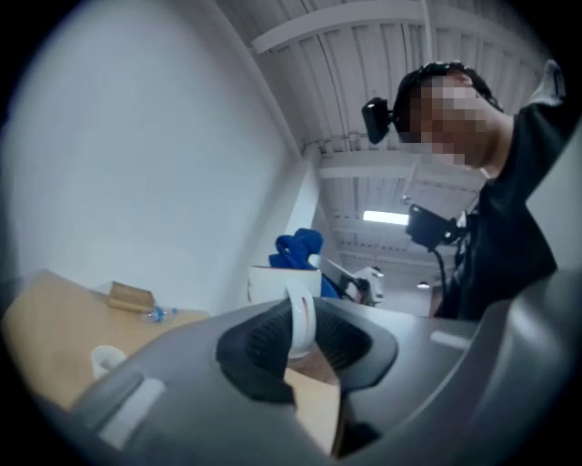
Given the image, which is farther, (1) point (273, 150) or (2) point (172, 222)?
(1) point (273, 150)

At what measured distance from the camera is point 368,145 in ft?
5.056

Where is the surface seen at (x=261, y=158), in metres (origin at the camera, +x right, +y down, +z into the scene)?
(-0.318, -0.672, 1.165)

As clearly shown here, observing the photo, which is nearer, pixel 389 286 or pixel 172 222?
pixel 172 222

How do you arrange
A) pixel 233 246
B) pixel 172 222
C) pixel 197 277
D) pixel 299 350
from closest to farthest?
pixel 299 350
pixel 172 222
pixel 197 277
pixel 233 246

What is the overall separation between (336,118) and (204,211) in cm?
173.6

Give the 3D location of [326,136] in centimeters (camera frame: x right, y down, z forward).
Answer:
(42.0, -128.8, 161.3)

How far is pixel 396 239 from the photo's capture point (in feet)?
10.419

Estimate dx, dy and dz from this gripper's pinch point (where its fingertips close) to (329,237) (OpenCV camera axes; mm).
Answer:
(942, 111, 3663)

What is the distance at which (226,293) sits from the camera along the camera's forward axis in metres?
0.998

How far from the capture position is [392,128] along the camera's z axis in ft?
3.978

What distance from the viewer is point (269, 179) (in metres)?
1.316

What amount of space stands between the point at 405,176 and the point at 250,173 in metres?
1.831

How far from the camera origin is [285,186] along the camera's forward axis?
1.518m

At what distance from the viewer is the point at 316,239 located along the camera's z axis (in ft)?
0.630

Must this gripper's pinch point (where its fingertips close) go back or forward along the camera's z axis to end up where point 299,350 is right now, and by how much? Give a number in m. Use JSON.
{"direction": "back", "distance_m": 0.019}

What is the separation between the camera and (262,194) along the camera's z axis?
1.252 metres

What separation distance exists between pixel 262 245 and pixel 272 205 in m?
0.436

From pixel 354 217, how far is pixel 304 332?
3520mm

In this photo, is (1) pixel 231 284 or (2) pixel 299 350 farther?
(1) pixel 231 284

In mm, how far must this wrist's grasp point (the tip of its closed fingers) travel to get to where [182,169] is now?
918

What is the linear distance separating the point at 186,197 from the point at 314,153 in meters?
1.571

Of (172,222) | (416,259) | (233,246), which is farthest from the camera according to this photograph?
(416,259)

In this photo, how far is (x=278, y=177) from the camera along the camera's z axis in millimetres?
1435

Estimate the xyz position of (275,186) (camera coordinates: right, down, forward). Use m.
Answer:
(-0.219, -0.479, 1.404)

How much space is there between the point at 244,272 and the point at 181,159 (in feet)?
3.224

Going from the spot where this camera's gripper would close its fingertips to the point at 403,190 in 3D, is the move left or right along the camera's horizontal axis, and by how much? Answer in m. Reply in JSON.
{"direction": "right", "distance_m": 1.653}
